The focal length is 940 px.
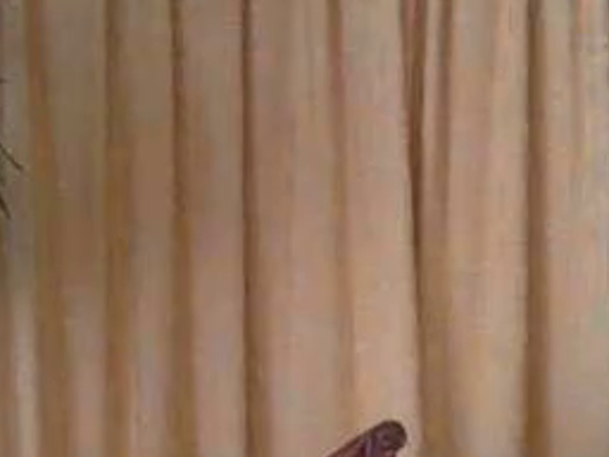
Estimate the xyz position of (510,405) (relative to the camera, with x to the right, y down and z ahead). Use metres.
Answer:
(0.479, 0.413, 2.147)

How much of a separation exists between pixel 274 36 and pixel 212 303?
650 millimetres

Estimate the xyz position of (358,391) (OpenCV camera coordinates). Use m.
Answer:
(0.127, 0.386, 2.192)

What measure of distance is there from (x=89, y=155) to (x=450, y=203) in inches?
34.17

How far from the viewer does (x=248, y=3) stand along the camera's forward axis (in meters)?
2.282

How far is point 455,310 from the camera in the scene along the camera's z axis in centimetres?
221.0

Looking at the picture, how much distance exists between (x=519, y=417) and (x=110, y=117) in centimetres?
119.8

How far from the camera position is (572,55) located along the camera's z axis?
2222mm

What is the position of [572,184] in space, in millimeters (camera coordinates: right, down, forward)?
(626, -101, 2193)

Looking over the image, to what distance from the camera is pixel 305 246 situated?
2228 mm

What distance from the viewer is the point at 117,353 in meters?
2.222

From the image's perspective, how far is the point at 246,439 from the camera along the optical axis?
2179 mm

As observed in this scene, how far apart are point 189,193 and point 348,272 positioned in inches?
16.58

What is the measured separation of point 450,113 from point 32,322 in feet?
3.641

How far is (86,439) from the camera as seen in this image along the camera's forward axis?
221.0 cm

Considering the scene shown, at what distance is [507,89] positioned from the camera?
87.64 inches

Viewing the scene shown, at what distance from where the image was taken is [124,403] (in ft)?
7.258

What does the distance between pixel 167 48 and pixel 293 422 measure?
93.8cm
